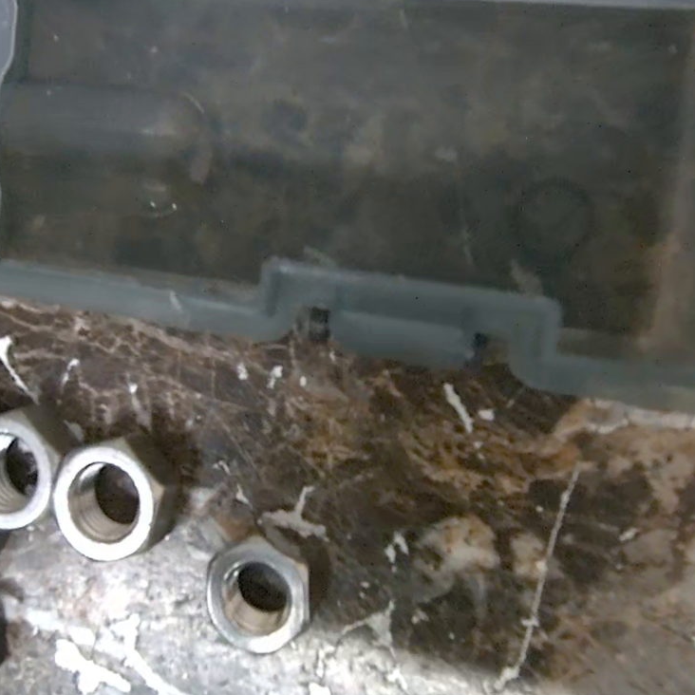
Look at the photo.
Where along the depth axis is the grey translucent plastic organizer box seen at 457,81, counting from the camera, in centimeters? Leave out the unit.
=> 12.8
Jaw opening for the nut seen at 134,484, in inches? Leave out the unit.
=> 1.0
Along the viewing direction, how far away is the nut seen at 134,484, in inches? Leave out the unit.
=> 5.8
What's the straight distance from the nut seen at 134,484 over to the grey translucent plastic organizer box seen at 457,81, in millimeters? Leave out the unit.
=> 106
